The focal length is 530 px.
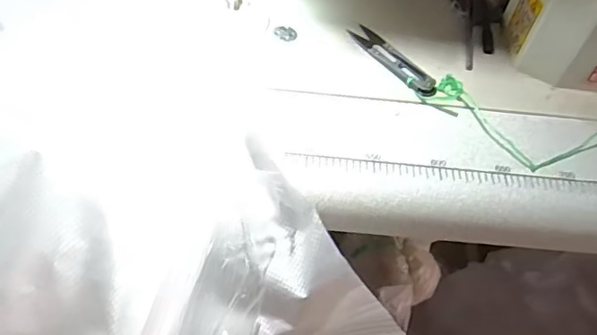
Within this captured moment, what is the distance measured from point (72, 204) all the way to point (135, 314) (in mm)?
72

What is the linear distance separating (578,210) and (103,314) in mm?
328

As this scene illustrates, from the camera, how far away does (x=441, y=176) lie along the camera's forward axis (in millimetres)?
389

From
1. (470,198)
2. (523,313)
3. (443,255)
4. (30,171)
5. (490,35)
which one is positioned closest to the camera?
(30,171)

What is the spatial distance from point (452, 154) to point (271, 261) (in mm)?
167

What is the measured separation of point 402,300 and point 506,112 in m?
0.209

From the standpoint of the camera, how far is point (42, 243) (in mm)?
293

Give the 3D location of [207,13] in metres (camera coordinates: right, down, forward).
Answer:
(-0.078, -0.132, 0.456)

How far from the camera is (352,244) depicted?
591 millimetres

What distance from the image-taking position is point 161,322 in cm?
30.0

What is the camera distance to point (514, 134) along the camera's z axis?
0.419 meters

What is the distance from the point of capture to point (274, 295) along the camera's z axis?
318mm

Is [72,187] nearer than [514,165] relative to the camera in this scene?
Yes

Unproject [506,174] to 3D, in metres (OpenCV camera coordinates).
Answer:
(0.155, 0.005, 0.395)

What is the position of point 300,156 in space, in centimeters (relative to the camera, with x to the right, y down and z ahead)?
(0.2, -0.8, 38.3)

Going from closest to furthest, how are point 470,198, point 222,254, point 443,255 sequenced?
point 222,254 < point 470,198 < point 443,255

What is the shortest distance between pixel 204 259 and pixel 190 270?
0.037 ft

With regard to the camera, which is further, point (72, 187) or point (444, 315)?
point (444, 315)

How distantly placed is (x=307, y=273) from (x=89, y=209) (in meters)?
0.132

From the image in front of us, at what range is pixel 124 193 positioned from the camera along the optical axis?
319 millimetres

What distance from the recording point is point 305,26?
1.571 ft

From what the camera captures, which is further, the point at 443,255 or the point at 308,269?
the point at 443,255

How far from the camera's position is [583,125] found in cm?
42.4
